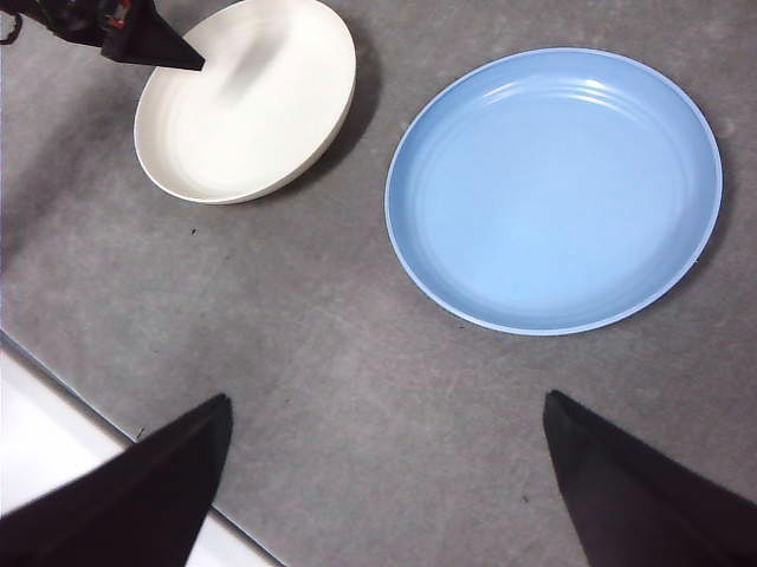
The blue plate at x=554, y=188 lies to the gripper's right.
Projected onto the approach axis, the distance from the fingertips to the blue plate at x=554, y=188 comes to twenty-four centimetres.
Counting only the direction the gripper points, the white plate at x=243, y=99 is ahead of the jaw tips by thirty-eight centimetres.
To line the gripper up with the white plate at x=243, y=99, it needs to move twelve centimetres to the left.
